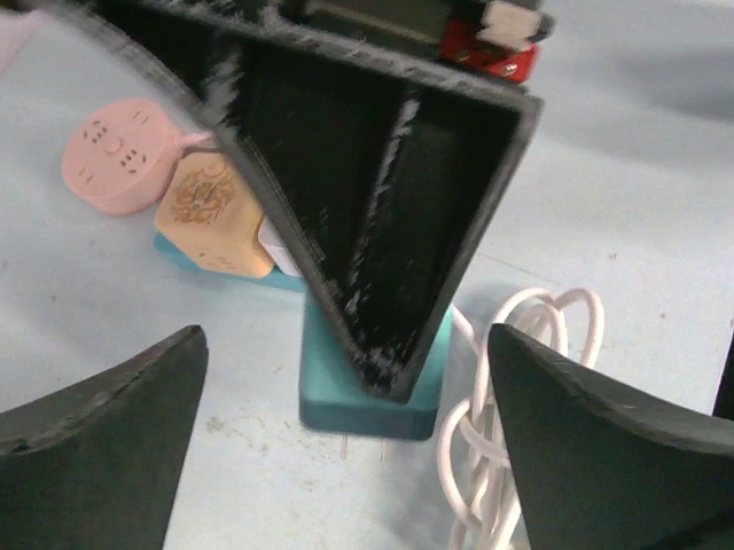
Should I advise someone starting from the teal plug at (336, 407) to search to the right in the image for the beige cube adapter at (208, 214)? no
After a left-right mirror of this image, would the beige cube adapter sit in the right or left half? right
